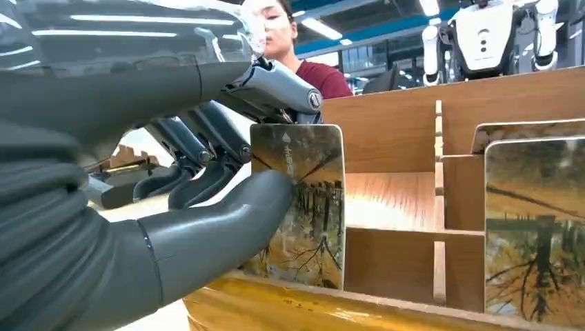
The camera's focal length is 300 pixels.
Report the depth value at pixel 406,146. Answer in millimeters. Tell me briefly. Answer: The camera is separated from pixel 406,146 by 217 mm.
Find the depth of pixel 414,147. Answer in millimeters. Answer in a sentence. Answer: The estimated depth of pixel 414,147 from the camera is 215 mm.
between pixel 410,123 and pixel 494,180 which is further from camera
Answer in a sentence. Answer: In terms of distance to the camera, between pixel 410,123 and pixel 494,180 the larger belongs to pixel 410,123.
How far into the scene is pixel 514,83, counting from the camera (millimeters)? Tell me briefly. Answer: Pixel 514,83 is at a depth of 181 mm.
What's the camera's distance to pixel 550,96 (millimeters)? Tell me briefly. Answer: From the lens, pixel 550,96 is about 175 mm away.
